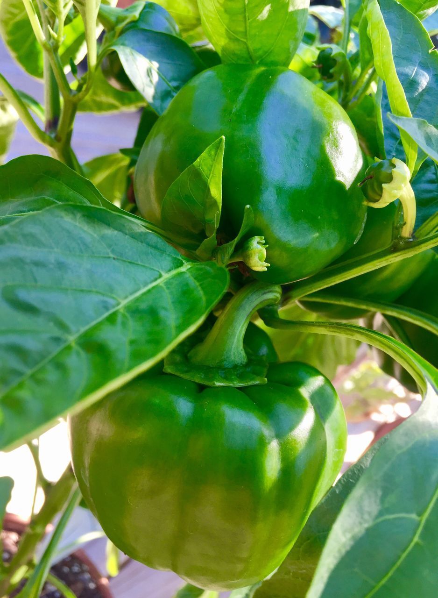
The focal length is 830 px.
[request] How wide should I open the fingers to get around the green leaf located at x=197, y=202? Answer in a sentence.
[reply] Measured across, the green leaf located at x=197, y=202 comes to 1.7 cm.
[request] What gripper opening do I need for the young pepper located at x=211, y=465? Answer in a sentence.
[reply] For the young pepper located at x=211, y=465, the width is 8.1 cm.
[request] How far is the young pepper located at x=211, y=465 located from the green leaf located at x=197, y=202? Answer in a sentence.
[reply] The distance of the young pepper located at x=211, y=465 from the green leaf located at x=197, y=202 is about 7.7 cm.
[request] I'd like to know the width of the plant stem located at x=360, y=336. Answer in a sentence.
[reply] The true width of the plant stem located at x=360, y=336 is 0.4 cm.
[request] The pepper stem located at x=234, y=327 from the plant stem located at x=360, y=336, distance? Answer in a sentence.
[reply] The 3D distance between the pepper stem located at x=234, y=327 and the plant stem located at x=360, y=336 comes to 4.1 cm.
